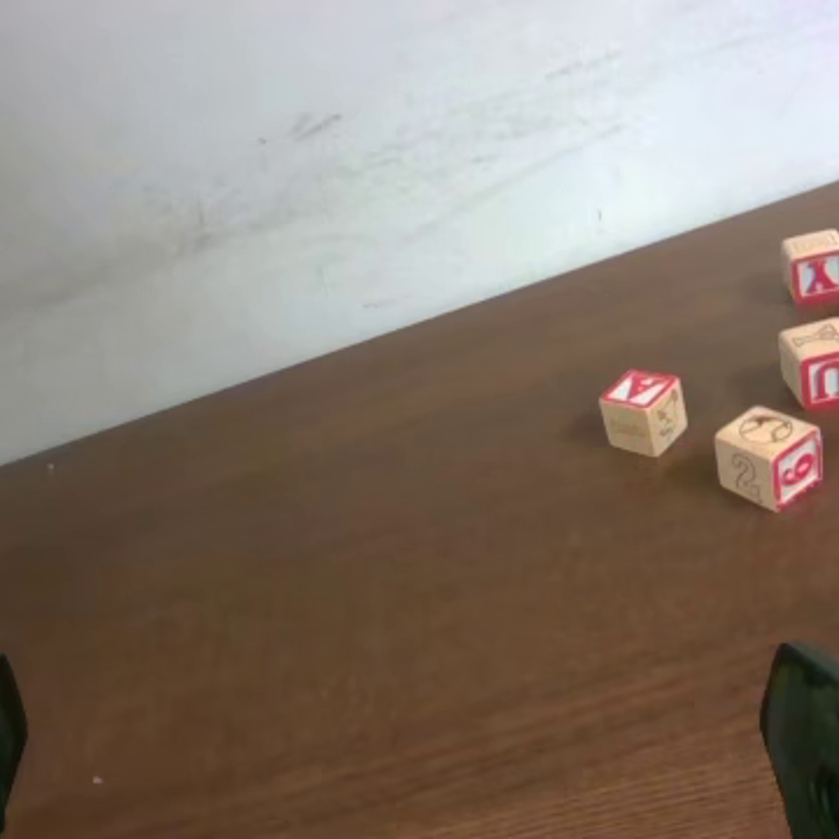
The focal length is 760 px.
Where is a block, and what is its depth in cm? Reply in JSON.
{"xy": [772, 467], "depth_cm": 31.3}
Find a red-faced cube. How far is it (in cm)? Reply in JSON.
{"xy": [819, 257], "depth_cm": 43.7}
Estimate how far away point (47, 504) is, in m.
0.58
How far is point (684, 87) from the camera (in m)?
0.55
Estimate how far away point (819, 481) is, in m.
0.33
